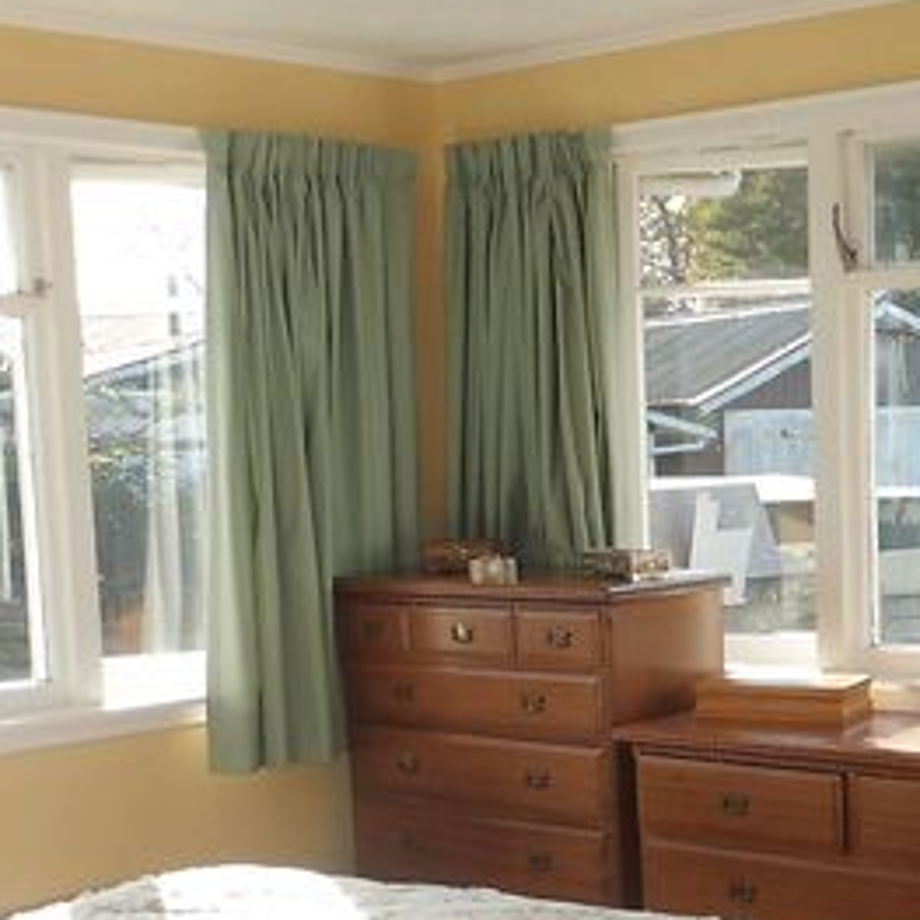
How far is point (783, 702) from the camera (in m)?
4.459
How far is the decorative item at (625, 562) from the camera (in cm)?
472.8
